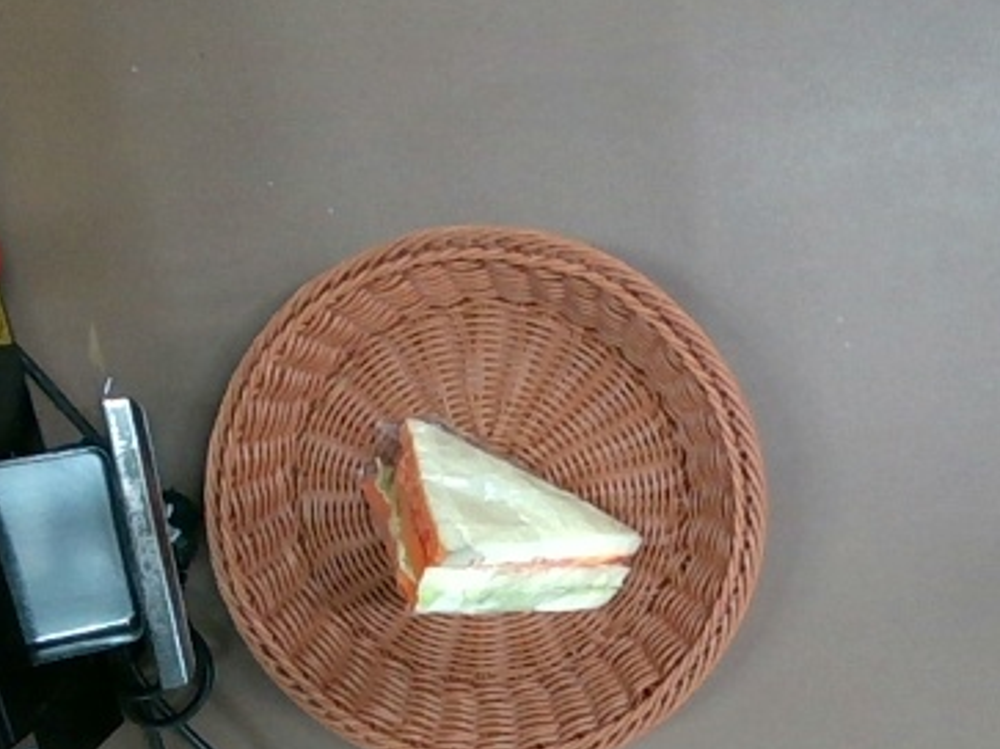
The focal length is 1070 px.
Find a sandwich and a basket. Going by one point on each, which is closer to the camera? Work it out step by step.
Sandwich: pixel (497, 530), depth ≈ 50.6 cm
Basket: pixel (312, 362), depth ≈ 56.9 cm
Depths: 50.6 < 56.9
Closer to the camera: sandwich
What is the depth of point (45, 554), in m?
0.569
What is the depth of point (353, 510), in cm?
59.8
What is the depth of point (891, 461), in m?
0.596
